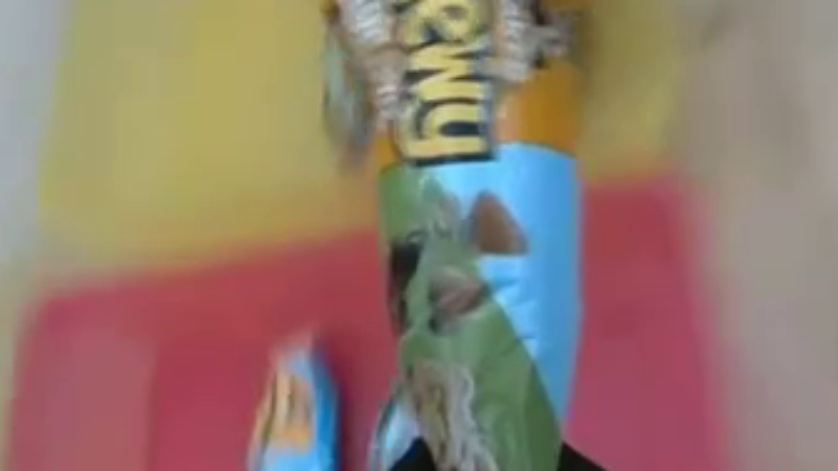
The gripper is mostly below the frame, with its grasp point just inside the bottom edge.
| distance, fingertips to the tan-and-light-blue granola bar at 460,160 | 40 millimetres |
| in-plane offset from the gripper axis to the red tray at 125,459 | 133 millimetres to the left, 125 millimetres down |
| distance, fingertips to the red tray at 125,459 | 283 millimetres |
